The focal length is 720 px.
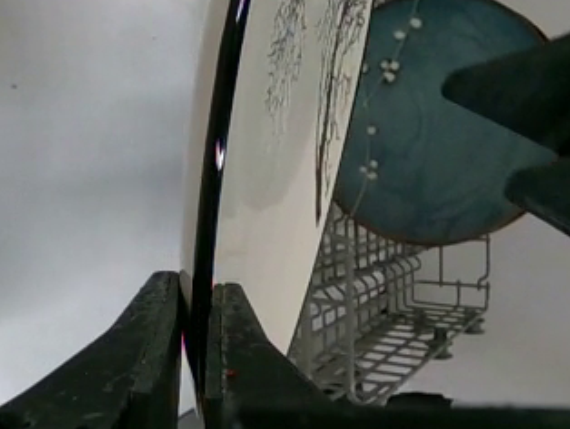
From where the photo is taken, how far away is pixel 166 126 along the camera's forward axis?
1.776 ft

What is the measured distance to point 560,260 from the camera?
3.086 feet

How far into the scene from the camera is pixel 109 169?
1.598 feet

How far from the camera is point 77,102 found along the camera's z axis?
457mm

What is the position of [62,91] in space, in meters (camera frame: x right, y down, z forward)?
(-0.142, -0.078, 0.445)

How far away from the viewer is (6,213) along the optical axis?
407 mm

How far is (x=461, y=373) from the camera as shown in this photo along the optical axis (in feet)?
3.352

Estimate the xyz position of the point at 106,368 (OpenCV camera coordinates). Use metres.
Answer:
(-0.023, 0.020, 0.091)

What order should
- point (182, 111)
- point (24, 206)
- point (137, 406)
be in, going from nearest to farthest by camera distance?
point (137, 406) → point (24, 206) → point (182, 111)

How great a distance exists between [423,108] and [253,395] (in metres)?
0.589

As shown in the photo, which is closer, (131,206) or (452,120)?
(131,206)

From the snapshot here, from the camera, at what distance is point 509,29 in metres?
0.607

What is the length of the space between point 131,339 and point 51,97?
0.368 metres

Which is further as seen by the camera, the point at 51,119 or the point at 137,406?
the point at 51,119

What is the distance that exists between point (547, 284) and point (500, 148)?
15.42 inches

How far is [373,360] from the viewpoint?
86.7cm

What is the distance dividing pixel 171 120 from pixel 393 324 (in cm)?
45.2
